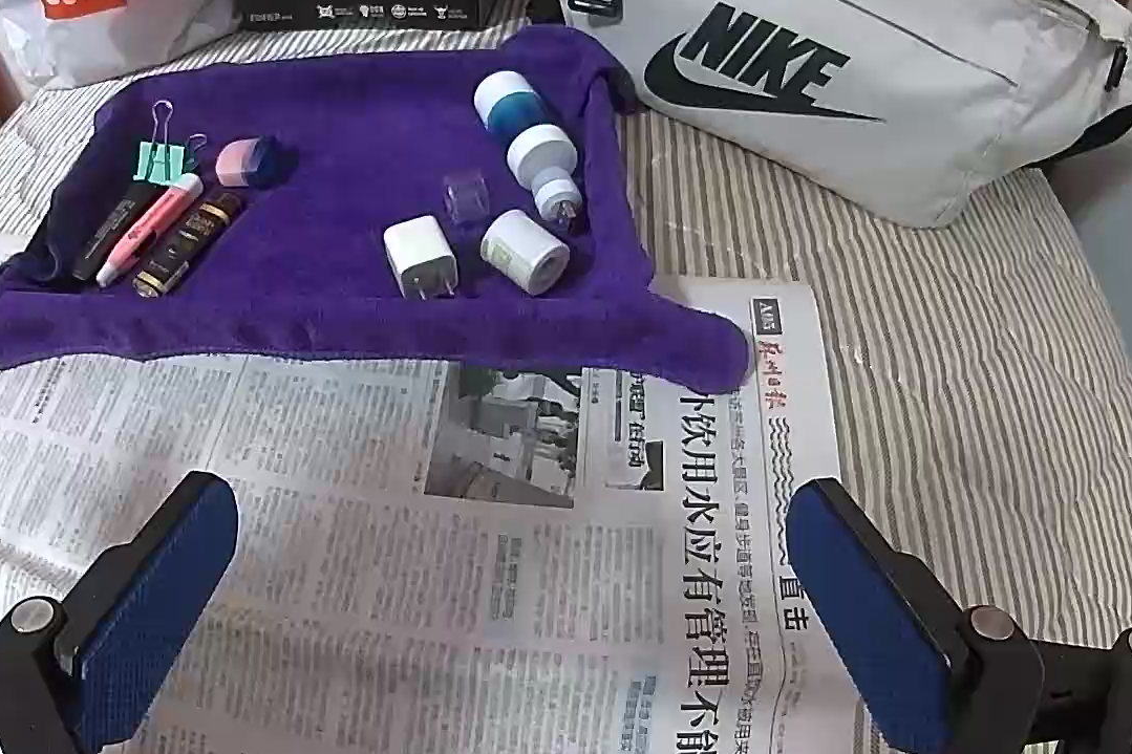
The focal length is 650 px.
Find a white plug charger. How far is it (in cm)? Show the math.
Pixel: (414, 255)
Endpoints: (392, 270), (451, 250)
Apparent size = √((451 - 392)² + (270 - 250)²) = 62 px
Actual size ≈ 2.9 cm
Depth = focal length · actual size / apparent size = 650 · 2.9 / 62 = 30.4 cm
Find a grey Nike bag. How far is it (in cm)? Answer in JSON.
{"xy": [815, 30], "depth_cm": 30.2}
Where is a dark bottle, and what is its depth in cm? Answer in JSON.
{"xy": [188, 240], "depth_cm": 32.2}
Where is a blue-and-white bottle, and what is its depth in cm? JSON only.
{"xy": [506, 104], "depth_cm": 35.2}
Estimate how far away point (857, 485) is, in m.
0.24
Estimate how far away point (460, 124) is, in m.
0.39
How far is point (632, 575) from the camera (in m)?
0.23
